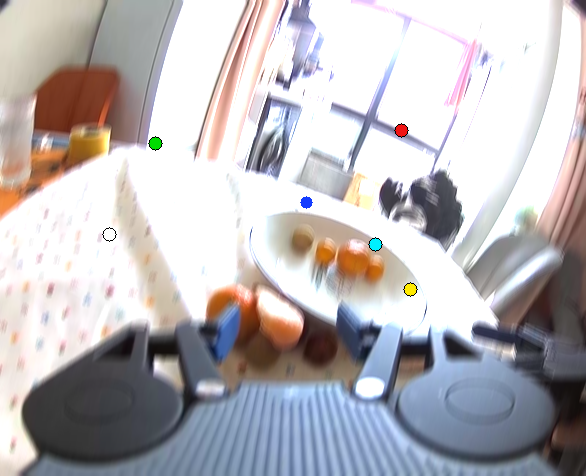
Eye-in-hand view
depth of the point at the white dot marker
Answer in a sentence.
Its depth is about 9.6 inches.
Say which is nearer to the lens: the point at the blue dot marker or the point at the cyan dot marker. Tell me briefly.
Going with the point at the cyan dot marker.
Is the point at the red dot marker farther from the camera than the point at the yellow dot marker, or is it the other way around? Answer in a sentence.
The point at the red dot marker is farther.
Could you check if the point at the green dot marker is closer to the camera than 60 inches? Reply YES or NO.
YES
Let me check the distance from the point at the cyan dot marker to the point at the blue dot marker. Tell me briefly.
Roughly 7.1 inches in a straight line.
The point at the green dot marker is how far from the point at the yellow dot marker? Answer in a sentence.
My estimate is 38.0 inches.
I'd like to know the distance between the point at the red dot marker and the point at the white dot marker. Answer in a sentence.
It's about 110.4 inches.
